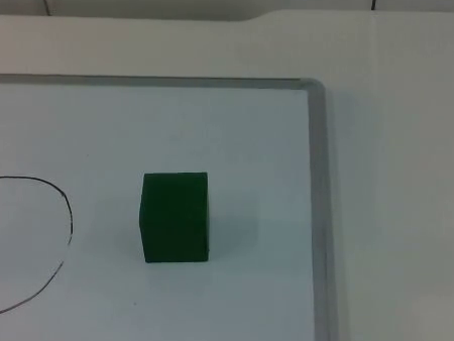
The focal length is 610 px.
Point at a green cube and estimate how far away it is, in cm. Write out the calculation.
Location: (173, 216)
Endpoints: (173, 174), (174, 261)
Size in the image = √((174 − 173)² + (261 − 174)²) = 87 px
Physical size ≈ 6.6 cm
Distance from the camera = focal length × physical size / size in the image = 610 × 6.6 / 87 = 46.3 cm
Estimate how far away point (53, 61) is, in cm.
66.6
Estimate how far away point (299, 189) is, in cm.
51.8
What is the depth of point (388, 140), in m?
0.559
